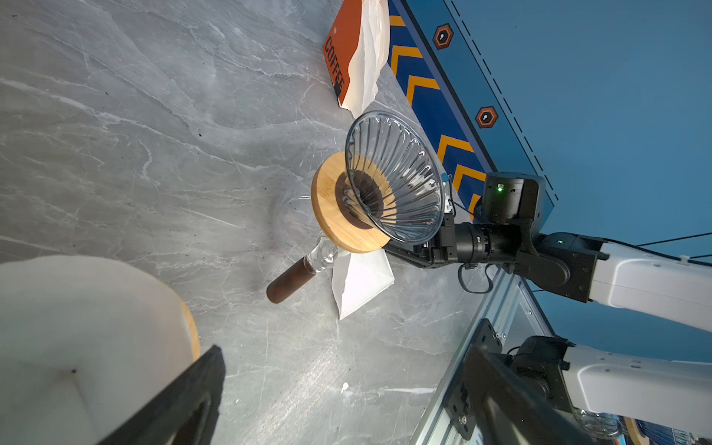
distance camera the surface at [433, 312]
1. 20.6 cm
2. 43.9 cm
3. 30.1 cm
2

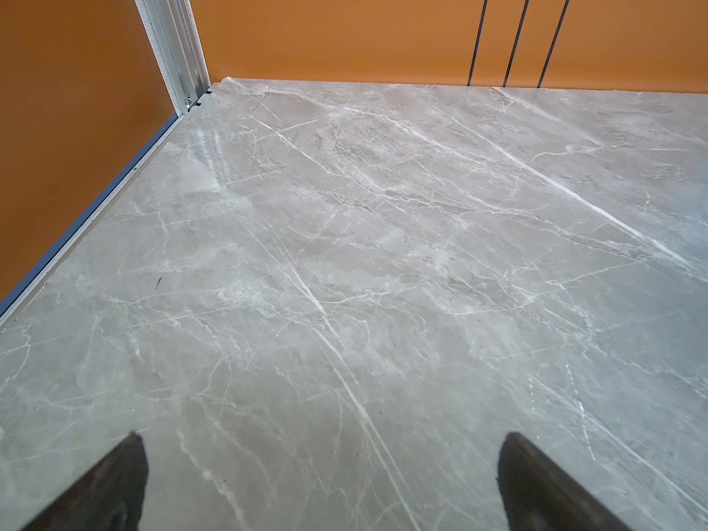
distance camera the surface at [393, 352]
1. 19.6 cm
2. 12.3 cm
1

